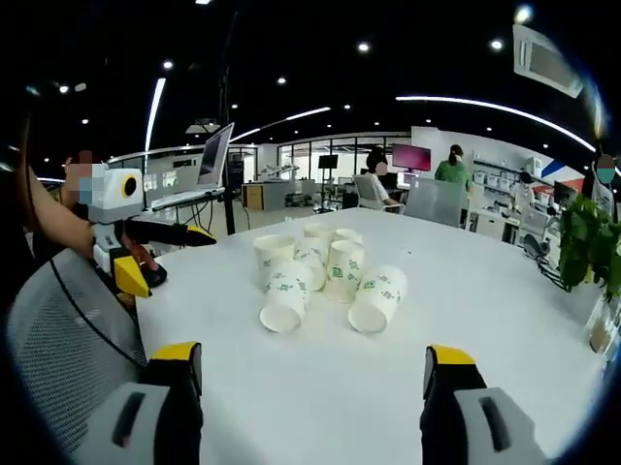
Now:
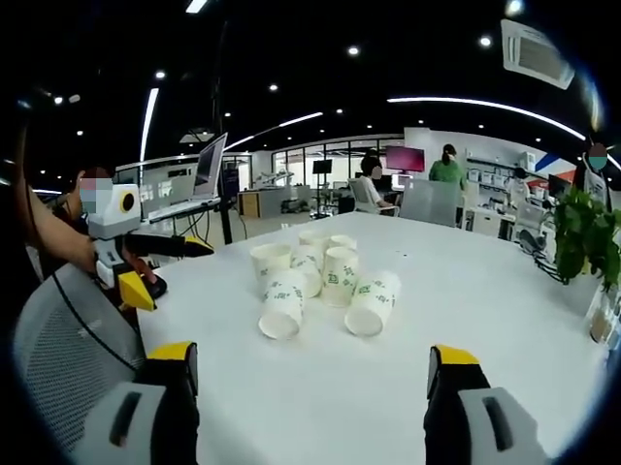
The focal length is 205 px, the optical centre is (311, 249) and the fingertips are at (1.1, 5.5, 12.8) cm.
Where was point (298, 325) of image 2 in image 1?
[300, 318]
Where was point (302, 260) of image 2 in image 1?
[306, 252]
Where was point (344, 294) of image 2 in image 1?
[349, 288]
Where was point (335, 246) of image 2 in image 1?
[340, 239]
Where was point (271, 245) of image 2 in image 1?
[275, 236]
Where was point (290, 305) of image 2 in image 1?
[293, 297]
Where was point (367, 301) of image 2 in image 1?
[371, 297]
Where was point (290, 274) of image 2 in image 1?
[294, 266]
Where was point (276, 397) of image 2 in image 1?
[276, 393]
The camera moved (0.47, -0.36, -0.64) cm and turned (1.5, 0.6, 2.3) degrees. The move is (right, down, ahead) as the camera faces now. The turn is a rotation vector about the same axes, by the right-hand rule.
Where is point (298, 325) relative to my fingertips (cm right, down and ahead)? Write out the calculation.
Same point in image 1: (300, 318)
Lens distortion: small
Corrected for the turn = (300, 318) rotated by (-1.5, -0.6, -2.3) degrees = (301, 325)
Disparity in x = 301 − 298 = 3 px, too small to triangulate
Depth by eye ≈ 24.1 cm
Right of the camera ≈ -1.6 cm
Down from the camera ≈ 9.4 cm
Offset = (right, down, depth) − fingertips = (-1.6, 9.4, 24.1) − (1.1, 5.5, 12.8) = (-2.7, 3.9, 11.3) cm
Would the fingertips close on that exact spot? no
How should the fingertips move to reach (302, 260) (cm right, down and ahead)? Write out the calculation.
Same point in image 1: (306, 252)
Lens distortion: small
Corrected for the turn = (306, 252) rotated by (-1.5, -0.6, -2.3) degrees = (304, 258)
Disparity in x = 304 − 302 = 2 px, too small to triangulate
Depth by eye ≈ 35.9 cm
Right of the camera = (x − centre x) × depth / focal length = (302 − 311) × 35.9 / 205 = -1.6 cm
Down from the camera = (y − centre y) × depth / focal length = (260 − 249) × 35.9 / 205 = 1.9 cm
Offset = (right, down, depth) − fingertips = (-1.6, 1.9, 35.9) − (1.1, 5.5, 12.8) = (-2.7, -3.6, 23.1) cm
Would the fingertips close on that exact spot? no
